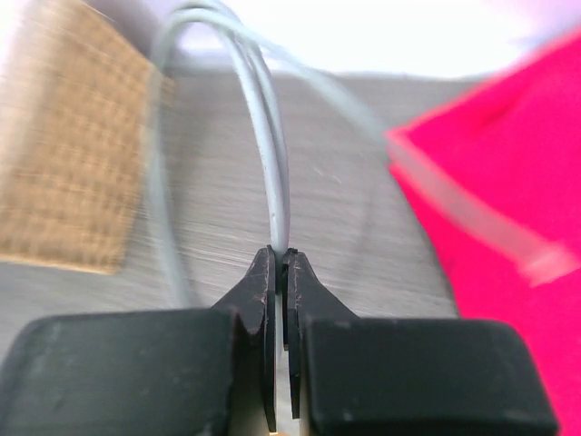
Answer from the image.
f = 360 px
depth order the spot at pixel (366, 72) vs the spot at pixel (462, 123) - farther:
the spot at pixel (366, 72)
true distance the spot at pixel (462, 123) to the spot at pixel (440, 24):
3.7 inches
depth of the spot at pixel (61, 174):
12.8 inches
